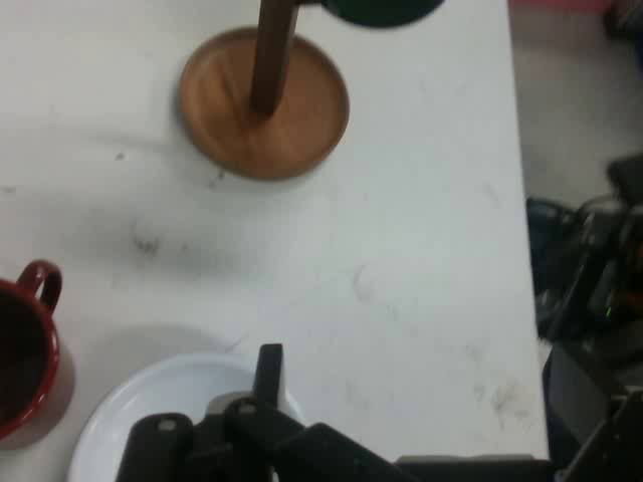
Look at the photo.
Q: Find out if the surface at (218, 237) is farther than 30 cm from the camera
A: Yes.
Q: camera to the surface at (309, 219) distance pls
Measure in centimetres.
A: Somewhere near 52.2 cm.
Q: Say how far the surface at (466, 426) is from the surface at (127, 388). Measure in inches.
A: 10.1 in or so.
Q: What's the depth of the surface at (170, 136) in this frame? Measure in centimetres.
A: 53.2 cm or so.
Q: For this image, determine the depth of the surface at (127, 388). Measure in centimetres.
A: It's 39.5 cm away.
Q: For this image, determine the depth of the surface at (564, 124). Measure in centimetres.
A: I'd estimate 133.8 cm.
